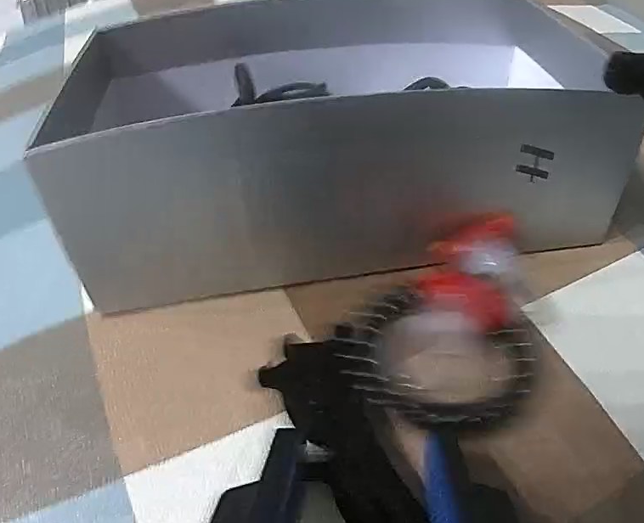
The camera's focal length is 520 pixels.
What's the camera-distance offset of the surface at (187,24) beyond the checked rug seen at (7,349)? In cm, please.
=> 3.1 cm farther.
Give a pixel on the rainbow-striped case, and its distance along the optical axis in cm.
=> The camera can't see the rainbow-striped case from here.
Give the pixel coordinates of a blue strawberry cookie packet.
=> I can't tell, because I don't see any blue strawberry cookie packet.
